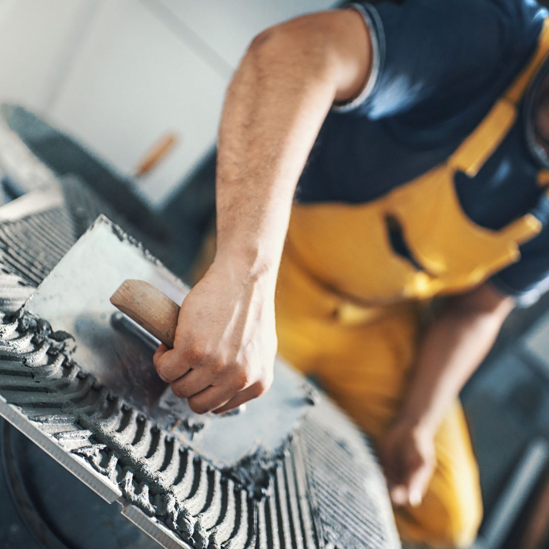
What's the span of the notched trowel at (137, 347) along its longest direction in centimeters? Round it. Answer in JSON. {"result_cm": 27}
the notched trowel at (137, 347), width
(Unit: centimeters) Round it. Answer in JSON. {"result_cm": 12}
